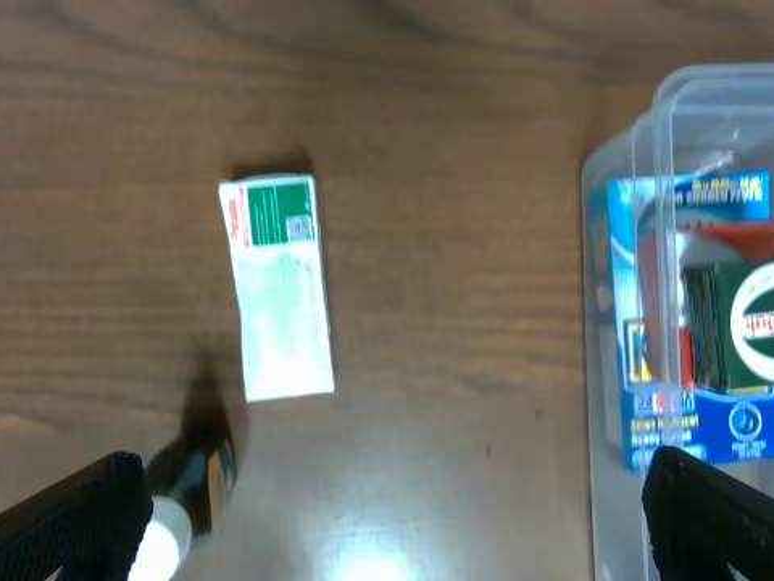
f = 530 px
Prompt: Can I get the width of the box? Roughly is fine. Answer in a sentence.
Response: I'd estimate 49mm.

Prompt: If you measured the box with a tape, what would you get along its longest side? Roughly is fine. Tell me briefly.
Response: Around 123mm, longest side.

